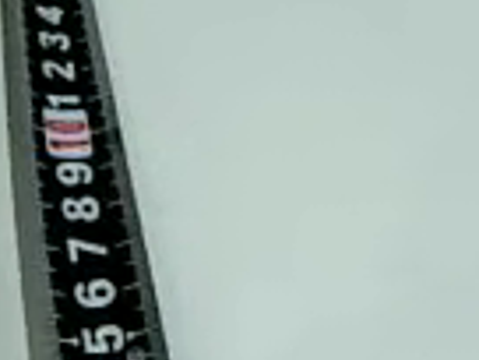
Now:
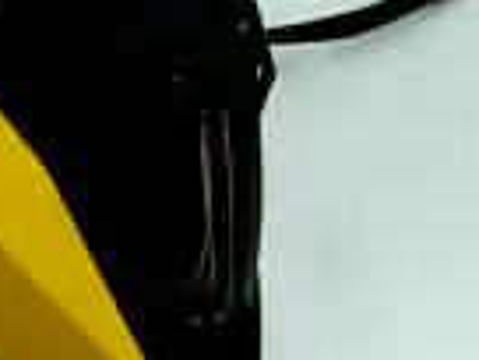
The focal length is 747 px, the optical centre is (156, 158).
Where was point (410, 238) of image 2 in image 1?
out of view
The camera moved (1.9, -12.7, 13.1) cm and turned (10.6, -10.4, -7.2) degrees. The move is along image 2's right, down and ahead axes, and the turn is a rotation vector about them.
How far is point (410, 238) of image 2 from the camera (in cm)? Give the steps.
Same point in image 1: out of view, so can't triangulate
Depth ≈ 17.8 cm
